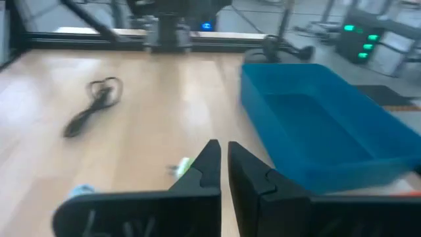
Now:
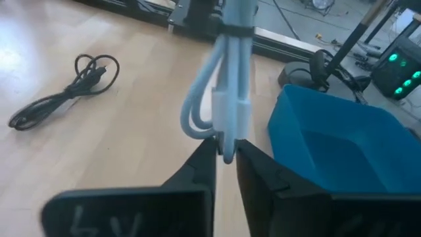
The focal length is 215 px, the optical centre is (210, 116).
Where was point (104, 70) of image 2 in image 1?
[112, 88]
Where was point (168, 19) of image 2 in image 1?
[144, 43]
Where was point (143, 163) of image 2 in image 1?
[157, 140]
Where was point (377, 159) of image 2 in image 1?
[325, 100]
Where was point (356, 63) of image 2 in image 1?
[321, 41]
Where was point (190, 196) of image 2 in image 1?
on the gripper
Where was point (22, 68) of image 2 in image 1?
[51, 103]
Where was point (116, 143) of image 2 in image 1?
[135, 133]
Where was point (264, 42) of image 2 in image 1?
[225, 41]
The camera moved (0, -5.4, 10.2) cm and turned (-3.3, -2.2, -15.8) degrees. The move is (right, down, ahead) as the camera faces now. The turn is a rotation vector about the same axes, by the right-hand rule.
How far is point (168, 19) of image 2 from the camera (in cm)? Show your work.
Match in image 1: (144, 43)
Lens distortion: small
Corrected for the turn = (144, 43) rotated by (3.3, 2.2, 15.8) degrees = (176, 15)
Shift in x = 176 − 168 = 8 px, too small to triangulate
Depth ≈ 46.4 cm
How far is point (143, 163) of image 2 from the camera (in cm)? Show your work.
Match in image 1: (157, 140)
Lens distortion: small
Corrected for the turn = (157, 140) rotated by (3.3, 2.2, 15.8) degrees = (163, 114)
Shift in y = 114 − 163 = -49 px
Pixels from centre = 114 − 116 = -2 px
Depth = (focal length × move down − pixels from centre × move ahead) ÷ shift = (215 × (-5.4) − (-2) × 10.2) ÷ (-49) = (-1161 − (-20.4)) ÷ (-49) = -1140.6 ÷ (-49) = 23.3 cm
